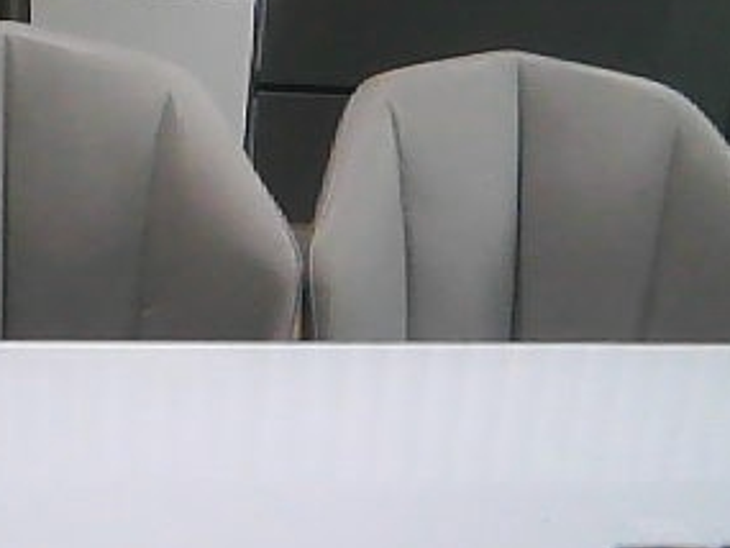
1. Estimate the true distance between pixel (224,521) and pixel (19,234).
Roughly 544 mm
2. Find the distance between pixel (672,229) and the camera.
Roughly 1260 mm
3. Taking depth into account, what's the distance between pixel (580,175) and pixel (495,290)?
Roughly 139 mm
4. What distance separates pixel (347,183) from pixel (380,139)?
Roughly 64 mm
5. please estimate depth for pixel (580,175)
Roughly 1273 mm
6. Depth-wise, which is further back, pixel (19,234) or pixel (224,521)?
Pixel (19,234)
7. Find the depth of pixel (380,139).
Roughly 1194 mm
